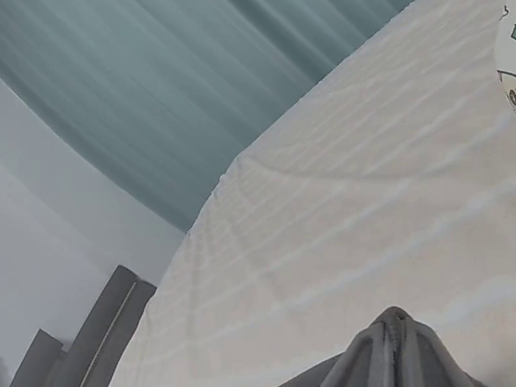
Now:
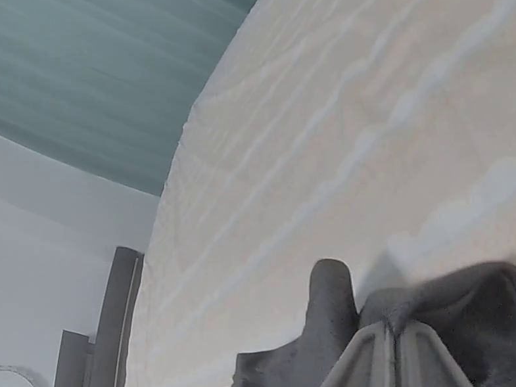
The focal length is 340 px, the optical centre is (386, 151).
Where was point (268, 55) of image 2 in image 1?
[344, 164]
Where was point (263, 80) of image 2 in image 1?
[336, 198]
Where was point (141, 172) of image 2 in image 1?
[170, 203]
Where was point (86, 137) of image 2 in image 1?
[122, 151]
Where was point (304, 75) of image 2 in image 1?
[404, 238]
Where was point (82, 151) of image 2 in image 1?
[114, 162]
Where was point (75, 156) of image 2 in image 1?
[106, 164]
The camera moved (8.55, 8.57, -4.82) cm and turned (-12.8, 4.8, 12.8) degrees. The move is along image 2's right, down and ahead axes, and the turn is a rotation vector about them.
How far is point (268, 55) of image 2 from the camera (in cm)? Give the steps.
Match in image 1: (344, 164)
Lens distortion: too large to triangulate
Depth by eye ≈ 53.2 cm
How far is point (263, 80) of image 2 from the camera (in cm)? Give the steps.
Match in image 1: (336, 198)
Lens distortion: too large to triangulate
Depth by eye ≈ 47.9 cm
